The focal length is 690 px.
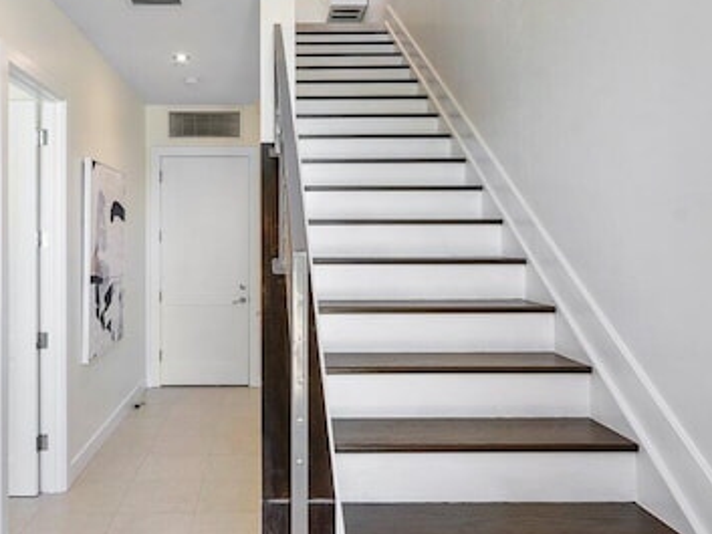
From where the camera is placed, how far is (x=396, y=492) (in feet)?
6.69

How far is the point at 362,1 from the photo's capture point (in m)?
6.52

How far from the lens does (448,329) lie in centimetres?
255

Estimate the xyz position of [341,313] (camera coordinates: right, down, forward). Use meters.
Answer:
(-0.06, 0.16, 2.49)

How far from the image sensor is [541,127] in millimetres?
2709

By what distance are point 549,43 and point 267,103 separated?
127cm

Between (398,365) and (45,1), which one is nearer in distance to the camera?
(398,365)

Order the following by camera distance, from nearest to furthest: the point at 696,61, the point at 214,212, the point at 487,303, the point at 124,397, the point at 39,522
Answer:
the point at 696,61 < the point at 487,303 < the point at 39,522 < the point at 124,397 < the point at 214,212

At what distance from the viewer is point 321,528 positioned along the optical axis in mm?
1241

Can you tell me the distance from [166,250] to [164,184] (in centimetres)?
59

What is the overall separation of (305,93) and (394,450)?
9.07 ft

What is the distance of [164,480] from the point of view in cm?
384

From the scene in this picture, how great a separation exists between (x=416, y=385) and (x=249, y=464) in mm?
2146

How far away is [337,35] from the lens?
5.34 meters

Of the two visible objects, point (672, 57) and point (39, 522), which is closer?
point (672, 57)

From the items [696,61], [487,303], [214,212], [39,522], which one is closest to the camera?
[696,61]

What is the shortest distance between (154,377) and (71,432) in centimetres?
223

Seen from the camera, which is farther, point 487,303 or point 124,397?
point 124,397

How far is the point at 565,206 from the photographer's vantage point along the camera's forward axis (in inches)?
100

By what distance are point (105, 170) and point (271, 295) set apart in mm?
2767

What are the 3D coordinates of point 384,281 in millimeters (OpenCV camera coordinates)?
(102, 50, 2766)

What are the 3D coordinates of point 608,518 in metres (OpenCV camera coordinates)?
(0.64, 0.65, 1.98)

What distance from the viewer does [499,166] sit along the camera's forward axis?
10.3ft
